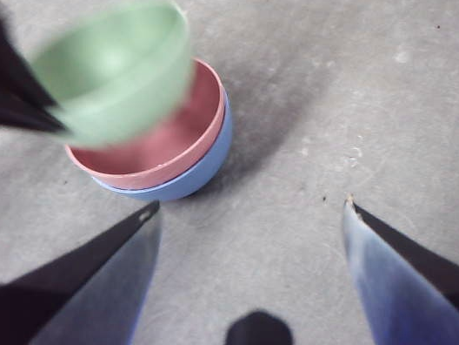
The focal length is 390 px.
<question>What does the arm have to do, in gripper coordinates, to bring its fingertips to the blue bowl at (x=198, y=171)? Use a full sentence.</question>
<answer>The gripper should go 1.8 inches to the left, 3.1 inches down and 7.4 inches forward.</answer>
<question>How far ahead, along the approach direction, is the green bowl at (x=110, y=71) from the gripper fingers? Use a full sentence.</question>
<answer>Along the tool axis, the green bowl at (x=110, y=71) sits beyond the tool tip by 10.2 inches.</answer>
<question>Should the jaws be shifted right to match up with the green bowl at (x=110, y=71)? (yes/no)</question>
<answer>no</answer>
